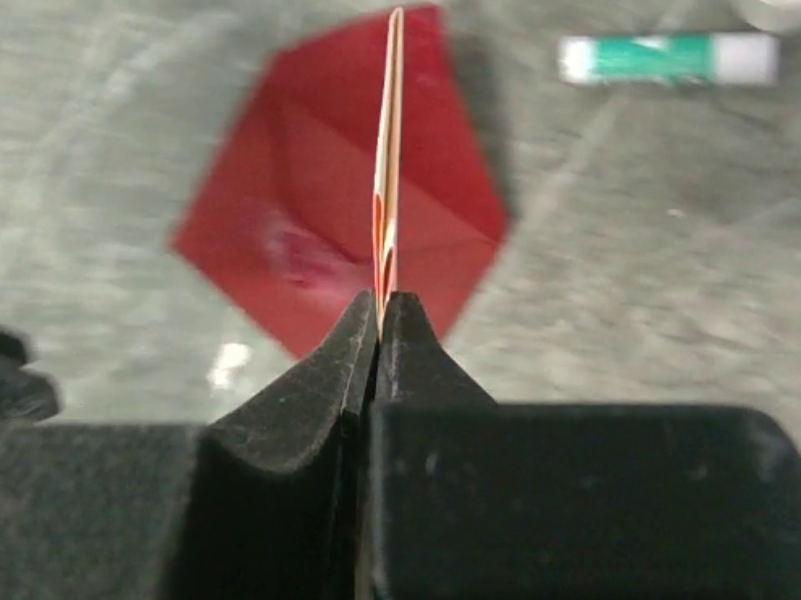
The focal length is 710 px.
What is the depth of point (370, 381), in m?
0.097
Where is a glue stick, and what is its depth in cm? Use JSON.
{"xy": [698, 59], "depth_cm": 27.9}
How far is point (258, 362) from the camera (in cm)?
37.9
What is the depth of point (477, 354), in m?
0.331
